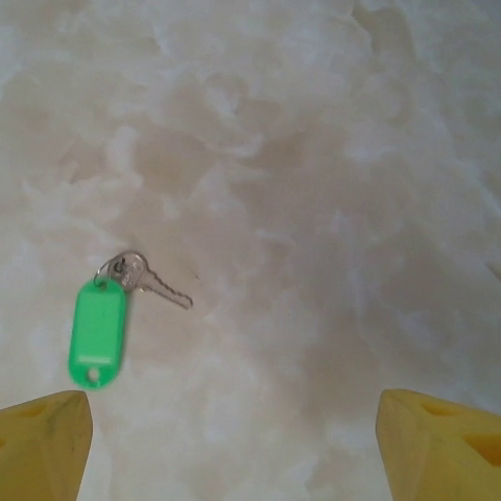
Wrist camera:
**Would moving the gripper right in the camera's view bring it closer to the small silver key seen at (130, 270)?**
no

**For the slowest grab of the small silver key seen at (130, 270), should the gripper parked at the left or right edge of the picture be used?**
right

**If you crop this photo a little at a time from the top edge, which of the small silver key seen at (130, 270) or the bright green oval tag seen at (96, 349) gets cut off first?**
the small silver key

